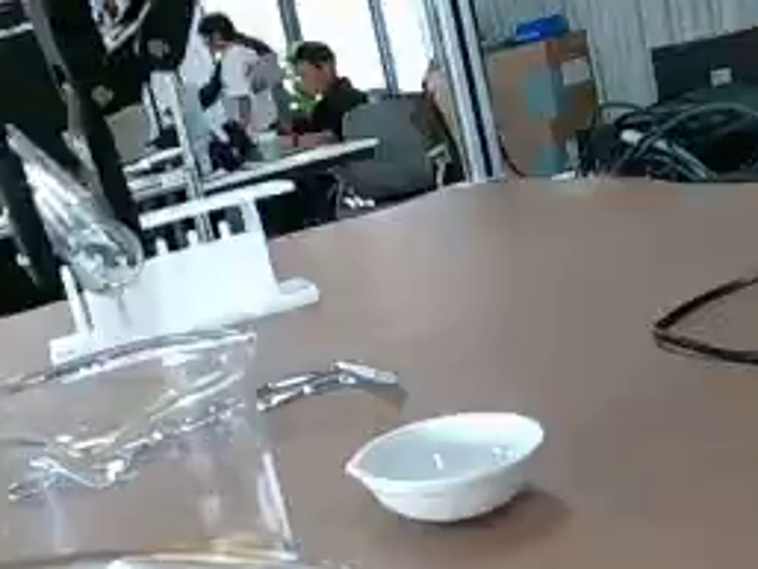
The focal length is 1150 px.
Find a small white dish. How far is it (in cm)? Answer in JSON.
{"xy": [446, 470], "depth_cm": 40.6}
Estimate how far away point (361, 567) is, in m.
0.384
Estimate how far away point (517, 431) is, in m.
0.405
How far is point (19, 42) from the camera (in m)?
0.291
